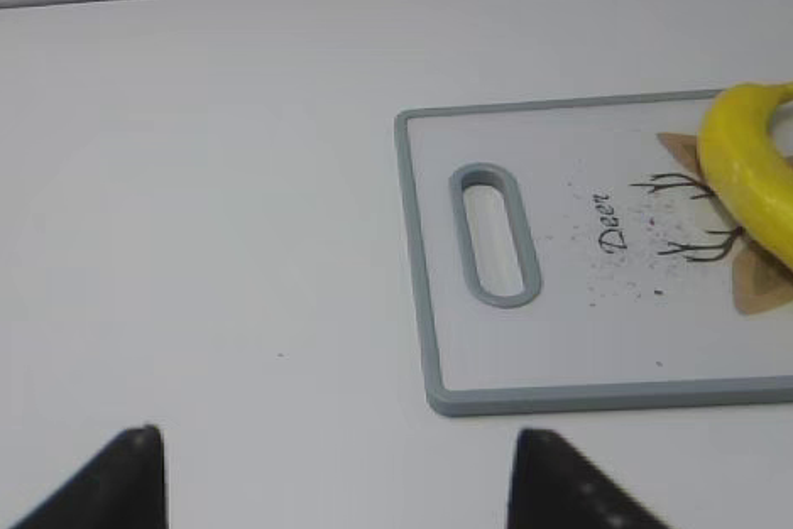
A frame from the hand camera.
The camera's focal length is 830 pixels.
What is the depth gap between the gripper fingertips and the banana, along the approach direction only in millimeters?

About 305 millimetres.

Which way, and how far, should the hand shift sideways to be centered on the banana in millimeters?

231 millimetres right.

